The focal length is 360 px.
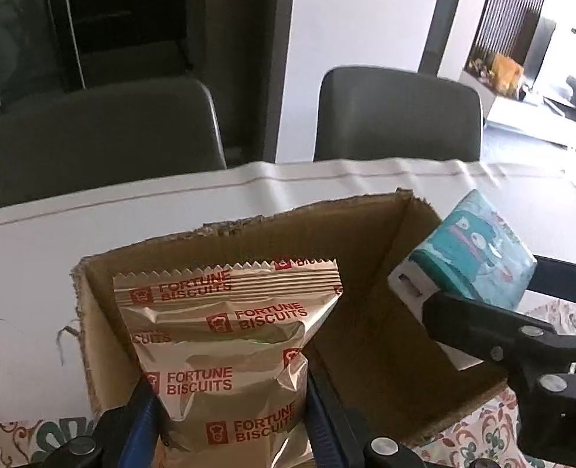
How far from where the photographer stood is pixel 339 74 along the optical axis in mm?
520

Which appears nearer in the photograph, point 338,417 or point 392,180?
point 338,417

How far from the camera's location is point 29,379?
0.820ft

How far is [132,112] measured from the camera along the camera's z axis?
1.341ft

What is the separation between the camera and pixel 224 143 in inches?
66.51

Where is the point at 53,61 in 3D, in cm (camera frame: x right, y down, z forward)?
(-79.1, -66.1, 98.1)

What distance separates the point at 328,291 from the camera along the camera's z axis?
0.109 m

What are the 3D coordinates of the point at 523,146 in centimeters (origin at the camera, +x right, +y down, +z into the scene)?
(195.7, -78.8, 245.7)

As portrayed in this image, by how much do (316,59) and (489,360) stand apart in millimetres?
1338

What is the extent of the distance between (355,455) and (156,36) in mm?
1767

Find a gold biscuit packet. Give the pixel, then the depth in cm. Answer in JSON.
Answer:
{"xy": [231, 358], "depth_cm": 9.2}

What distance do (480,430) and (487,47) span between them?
2.857 m

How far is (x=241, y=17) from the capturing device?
1.240m

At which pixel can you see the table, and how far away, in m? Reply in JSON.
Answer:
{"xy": [3, 276], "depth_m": 0.317}

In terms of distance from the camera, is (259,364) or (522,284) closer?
(259,364)

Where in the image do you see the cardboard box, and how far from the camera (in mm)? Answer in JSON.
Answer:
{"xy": [360, 265], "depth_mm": 293}

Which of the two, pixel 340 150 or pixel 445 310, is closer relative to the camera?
pixel 445 310

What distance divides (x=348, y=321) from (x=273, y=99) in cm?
116.7

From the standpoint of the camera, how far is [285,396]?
0.093 meters

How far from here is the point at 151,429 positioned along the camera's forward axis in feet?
0.268
